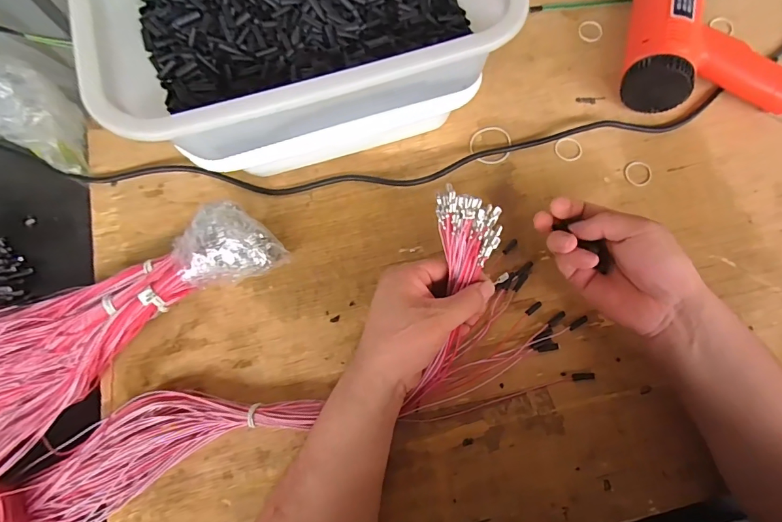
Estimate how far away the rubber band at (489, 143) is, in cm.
46.3
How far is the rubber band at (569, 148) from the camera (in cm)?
46.2
